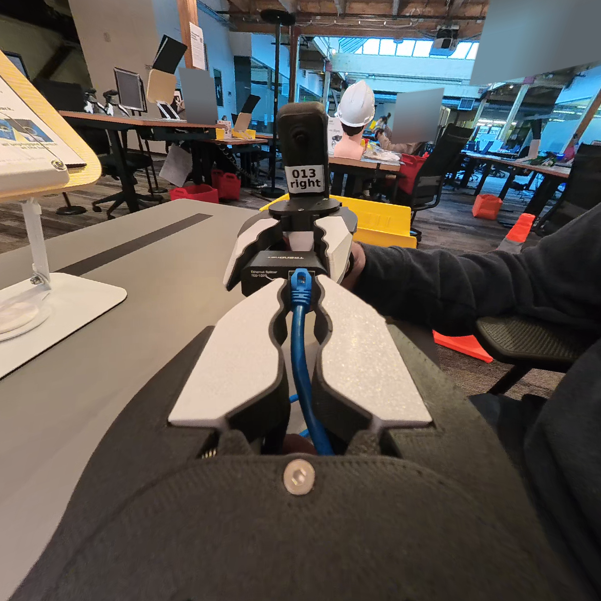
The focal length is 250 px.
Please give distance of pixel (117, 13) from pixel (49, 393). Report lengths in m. I get 8.130 meters.
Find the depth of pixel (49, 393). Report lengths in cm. The camera is 25.1 centimeters from pixel (49, 393).
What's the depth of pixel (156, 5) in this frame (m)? Depth: 4.866 meters.
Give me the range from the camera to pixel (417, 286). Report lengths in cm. I'd estimate 32.4 centimeters.
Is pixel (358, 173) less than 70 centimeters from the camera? Nope
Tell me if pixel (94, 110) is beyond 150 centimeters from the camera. Yep
